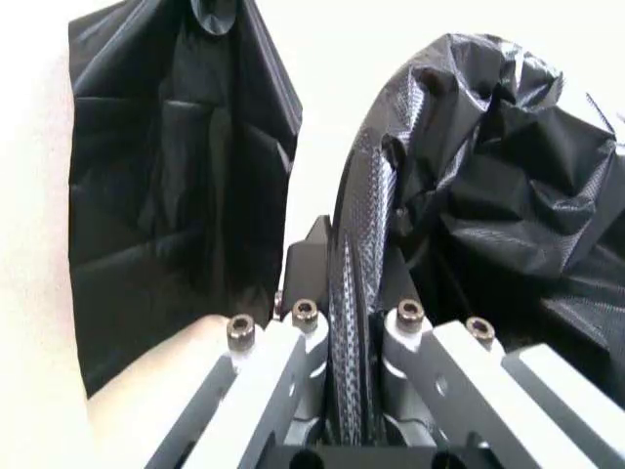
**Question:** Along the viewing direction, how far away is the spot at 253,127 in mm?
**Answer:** 378 mm

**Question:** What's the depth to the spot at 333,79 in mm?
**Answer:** 498 mm

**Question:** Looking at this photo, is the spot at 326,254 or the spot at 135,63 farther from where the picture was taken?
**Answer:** The spot at 135,63

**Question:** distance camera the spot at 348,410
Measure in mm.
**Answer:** 92 mm

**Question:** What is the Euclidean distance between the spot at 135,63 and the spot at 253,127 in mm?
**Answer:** 130 mm

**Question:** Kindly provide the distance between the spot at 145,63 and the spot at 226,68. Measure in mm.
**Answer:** 97 mm

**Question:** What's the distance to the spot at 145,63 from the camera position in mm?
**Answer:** 307 mm

